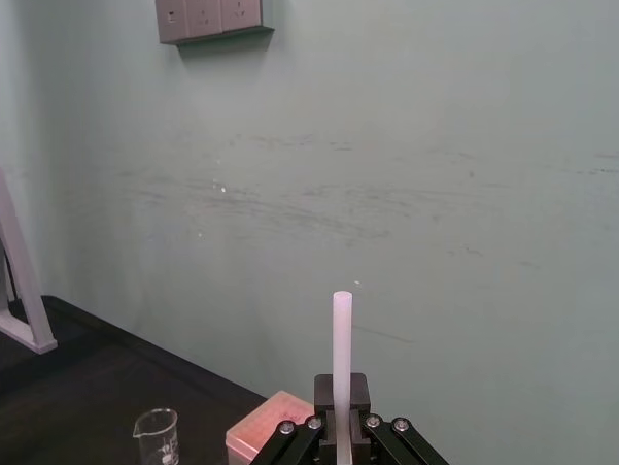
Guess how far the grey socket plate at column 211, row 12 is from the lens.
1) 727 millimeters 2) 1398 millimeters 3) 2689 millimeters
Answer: 1) 727 millimeters
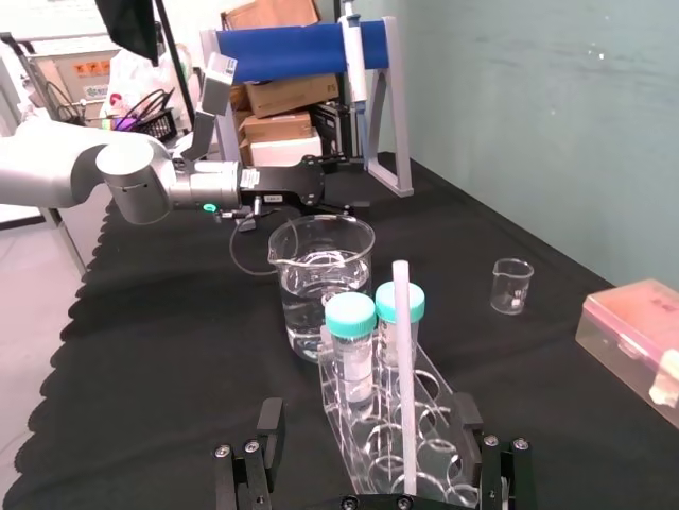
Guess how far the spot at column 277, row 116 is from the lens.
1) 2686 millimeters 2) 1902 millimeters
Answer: 2) 1902 millimeters
